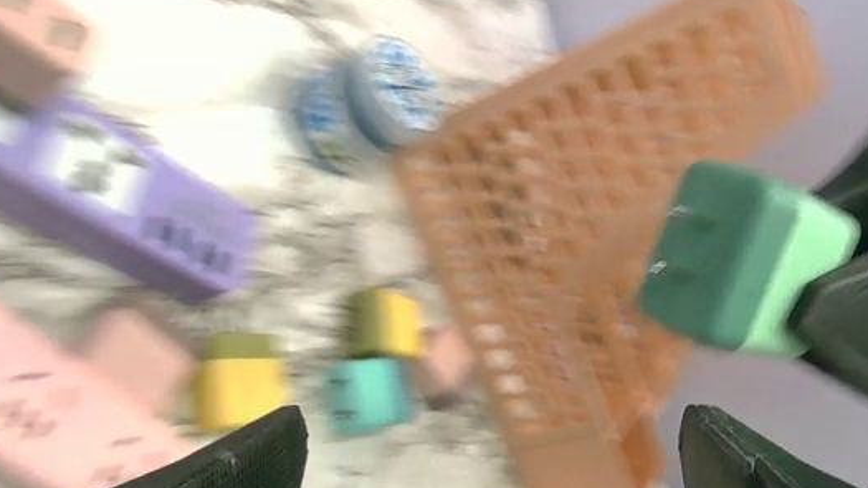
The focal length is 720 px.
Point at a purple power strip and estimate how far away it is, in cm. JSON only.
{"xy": [50, 164], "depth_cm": 27.9}
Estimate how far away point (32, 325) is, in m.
0.29
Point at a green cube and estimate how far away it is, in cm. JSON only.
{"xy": [756, 239], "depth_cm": 16.3}
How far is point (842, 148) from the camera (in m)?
0.76
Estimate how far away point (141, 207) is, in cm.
30.8
